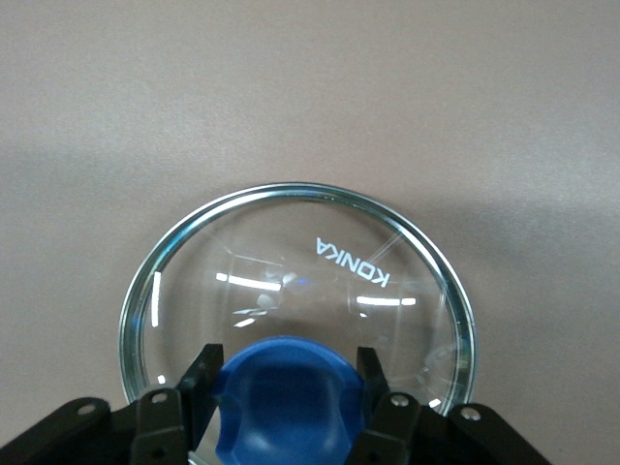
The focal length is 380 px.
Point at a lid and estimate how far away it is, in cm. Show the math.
Position in the image: (315, 262)
Opposite edges: (129, 289), (466, 301)
Span in the image = sqrt((466 - 129)^2 + (301 - 289)^2) = 337 px
Actual span: about 16.5 cm
Depth = focal length * actual span / span in the image = 380 * 16.5 / 337 = 18.6 cm
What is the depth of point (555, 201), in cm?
19.1
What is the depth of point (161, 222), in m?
0.201
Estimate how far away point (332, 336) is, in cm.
19.6
